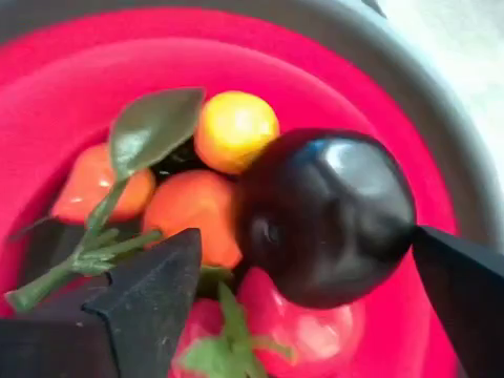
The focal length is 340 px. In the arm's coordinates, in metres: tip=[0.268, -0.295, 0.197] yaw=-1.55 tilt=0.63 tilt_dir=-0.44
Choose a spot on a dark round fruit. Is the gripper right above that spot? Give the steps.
Dark round fruit: pixel (329, 214)
Going straight down, the gripper lands at: (317, 245)
Gap right in the picture ≈ -0.005 m, ignoring height (the point only appears right of the landing spot because of the viewpoint)
Gap up in the picture ≈ 0.007 m
Picture right, in the arm's axes = (cos(yaw), sin(yaw)) = (cos(-1.55), sin(-1.55)) = (0.021, -1.000)
Picture up, in the arm's axes = (-sin(yaw), cos(yaw)) = (1.000, 0.021)
Move = gap right × picture right + gap up × picture up = -0.005 × (0.021, -1.000) + 0.007 × (1.000, 0.021) = (0.007, 0.005) m
Goal = tip + move = (0.268, -0.295) + (0.007, 0.005) = (0.275, -0.290) m
Length of the move = √(0.007² + 0.005²) = 0.009 m
Lined up (within 0.02 m)? 0.009 < 0.02, so yes
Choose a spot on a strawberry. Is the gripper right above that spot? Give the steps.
Strawberry: pixel (296, 326)
Going straight down, the gripper lands at: (317, 245)
Gap right in the picture ≈ 0.000 m
Gap up in the picture ≈ -0.028 m
Picture right, in the arm's axes = (cos(yaw), sin(yaw)) = (cos(-1.55), sin(-1.55)) = (0.021, -1.000)
Picture up, in the arm's axes = (-sin(yaw), cos(yaw)) = (1.000, 0.021)
Move = gap right × picture right + gap up × picture up = 0.000 × (0.021, -1.000) + (-0.028) × (1.000, 0.021) = (-0.028, -0.001) m
Goal = tip + move = (0.268, -0.295) + (-0.028, -0.001) = (0.240, -0.296) m
Length of the move = √((-0.028)² + (-0.001)²) = 0.028 m
Lined up (within 0.02 m)? 0.028 ≥ 0.02, so no
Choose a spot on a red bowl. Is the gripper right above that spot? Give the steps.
Red bowl: pixel (13, 116)
Going straight down, the gripper lands at: (317, 245)
Gap right in the picture ≈ -0.090 m
Gap up in the picture ≈ 0.037 m
Picture right, in the arm's axes = (cos(yaw), sin(yaw)) = (cos(-1.55), sin(-1.55)) = (0.021, -1.000)
Picture up, in the arm's axes = (-sin(yaw), cos(yaw)) = (1.000, 0.021)
Move = gap right × picture right + gap up × picture up = -0.090 × (0.021, -1.000) + 0.037 × (1.000, 0.021) = (0.035, 0.091) m
Goal = tip + move = (0.268, -0.295) + (0.035, 0.091) = (0.303, -0.204) m
Length of the move = √(0.035² + 0.091²) = 0.097 m
Lined up (within 0.02 m)? 0.097 ≥ 0.02, so no
